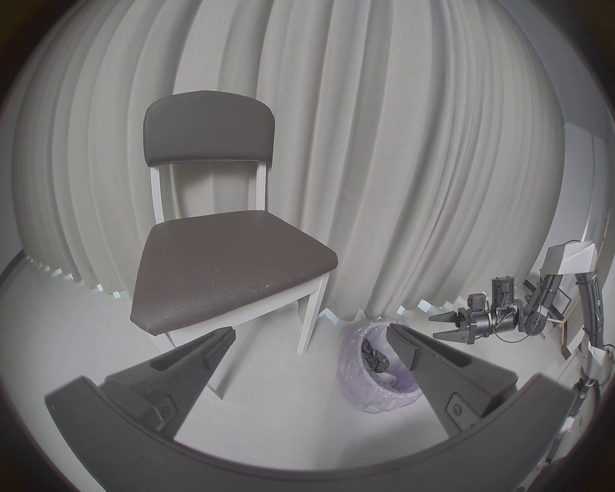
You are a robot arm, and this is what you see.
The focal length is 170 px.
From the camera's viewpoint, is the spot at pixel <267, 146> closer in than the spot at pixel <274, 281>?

No

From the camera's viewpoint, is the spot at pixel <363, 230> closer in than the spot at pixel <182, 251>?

No

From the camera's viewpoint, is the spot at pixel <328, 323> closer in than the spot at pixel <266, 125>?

No

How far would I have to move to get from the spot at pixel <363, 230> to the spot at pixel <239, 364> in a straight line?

0.642 meters

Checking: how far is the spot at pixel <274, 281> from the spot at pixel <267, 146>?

0.441 meters

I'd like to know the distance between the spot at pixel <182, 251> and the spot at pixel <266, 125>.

0.437 meters

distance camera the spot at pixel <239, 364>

0.484 meters

